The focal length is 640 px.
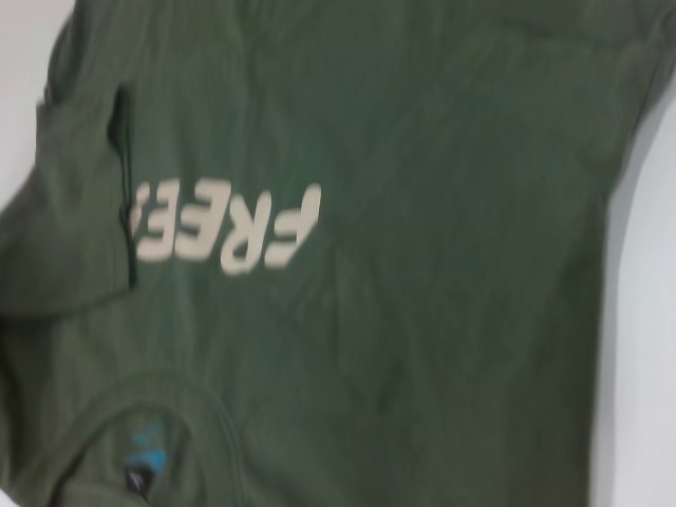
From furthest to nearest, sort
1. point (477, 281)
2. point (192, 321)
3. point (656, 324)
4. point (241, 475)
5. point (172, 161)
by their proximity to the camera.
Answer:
1. point (172, 161)
2. point (192, 321)
3. point (241, 475)
4. point (477, 281)
5. point (656, 324)

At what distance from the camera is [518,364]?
0.27 metres

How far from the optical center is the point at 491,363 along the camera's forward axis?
0.892ft

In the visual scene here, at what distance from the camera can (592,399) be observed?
0.25 metres

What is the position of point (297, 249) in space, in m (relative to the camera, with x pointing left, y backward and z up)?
(0.026, -0.356, 0.004)

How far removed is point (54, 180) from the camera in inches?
20.17

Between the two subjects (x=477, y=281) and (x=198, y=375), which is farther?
(x=198, y=375)

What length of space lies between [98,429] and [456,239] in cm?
25.5

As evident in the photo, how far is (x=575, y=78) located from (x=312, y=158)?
14.9 cm

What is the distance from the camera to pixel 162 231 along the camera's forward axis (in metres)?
0.43

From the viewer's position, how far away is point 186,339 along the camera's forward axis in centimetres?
38.1

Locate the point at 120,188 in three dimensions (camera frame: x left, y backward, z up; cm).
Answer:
(16.1, -46.6, 4.9)

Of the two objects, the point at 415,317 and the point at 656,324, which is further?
the point at 415,317

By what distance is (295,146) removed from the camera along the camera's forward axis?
383 mm

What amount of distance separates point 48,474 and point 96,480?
45mm

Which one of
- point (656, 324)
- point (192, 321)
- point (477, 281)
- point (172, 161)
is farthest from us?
point (172, 161)

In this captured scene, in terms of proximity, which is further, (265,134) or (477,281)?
(265,134)

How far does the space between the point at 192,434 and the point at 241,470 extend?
42 mm

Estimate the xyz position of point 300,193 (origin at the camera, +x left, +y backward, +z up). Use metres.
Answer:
(0.025, -0.369, 0.036)

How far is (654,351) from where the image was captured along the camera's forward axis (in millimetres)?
242

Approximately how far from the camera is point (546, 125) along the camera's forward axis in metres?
0.29

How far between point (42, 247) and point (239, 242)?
0.20 metres
